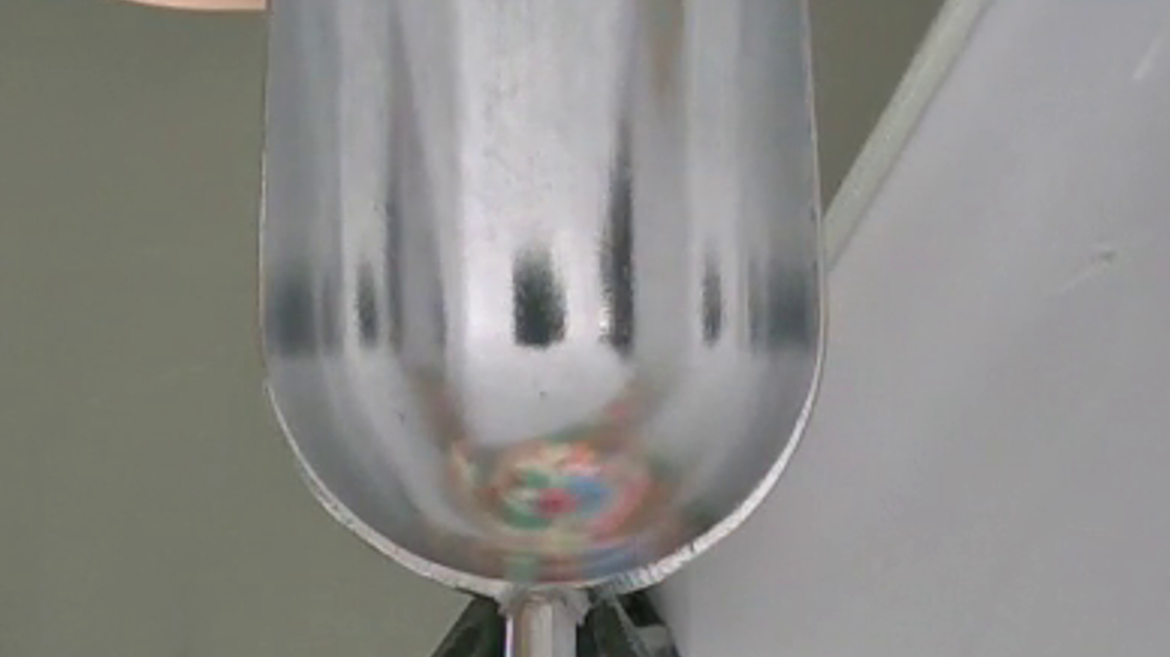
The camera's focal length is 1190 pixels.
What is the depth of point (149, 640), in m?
0.331
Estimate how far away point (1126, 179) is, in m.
0.276
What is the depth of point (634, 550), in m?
0.113
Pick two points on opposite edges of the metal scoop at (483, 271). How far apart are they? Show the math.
Physical size ≈ 5.5 cm
Edge pixels: (263, 271), (821, 271)
Apparent size = 821 - 263 = 558 px
